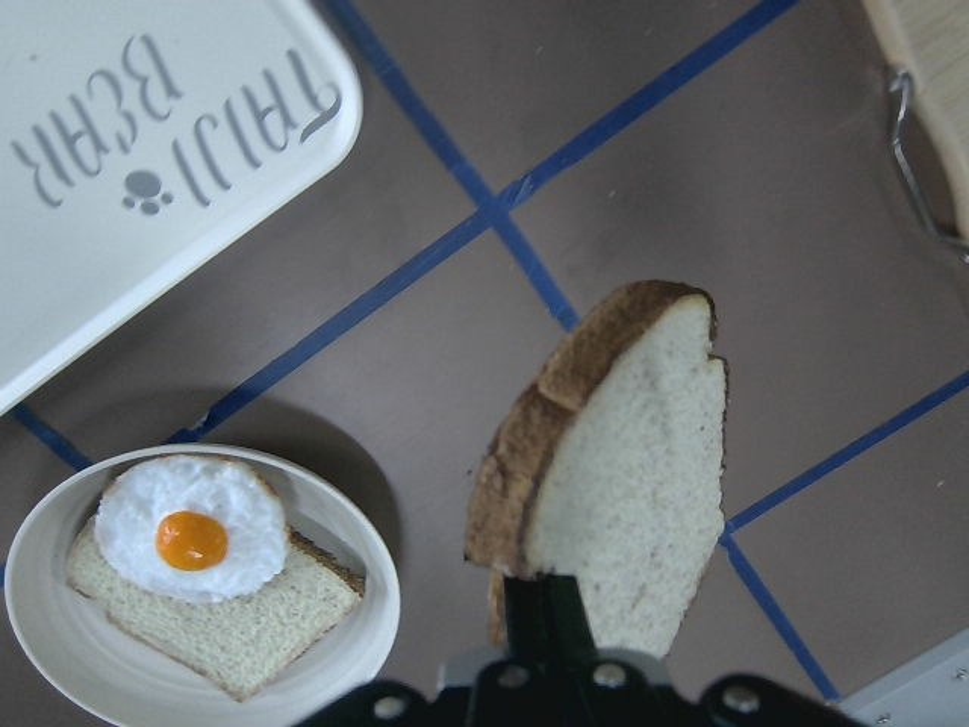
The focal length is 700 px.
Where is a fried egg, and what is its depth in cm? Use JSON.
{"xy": [190, 526], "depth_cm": 34.3}
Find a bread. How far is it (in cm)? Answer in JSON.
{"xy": [597, 485], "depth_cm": 16.4}
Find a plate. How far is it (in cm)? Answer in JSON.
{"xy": [126, 682], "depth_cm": 39.9}
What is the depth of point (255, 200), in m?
0.311
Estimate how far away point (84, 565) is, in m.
0.360
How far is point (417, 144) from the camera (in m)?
0.313
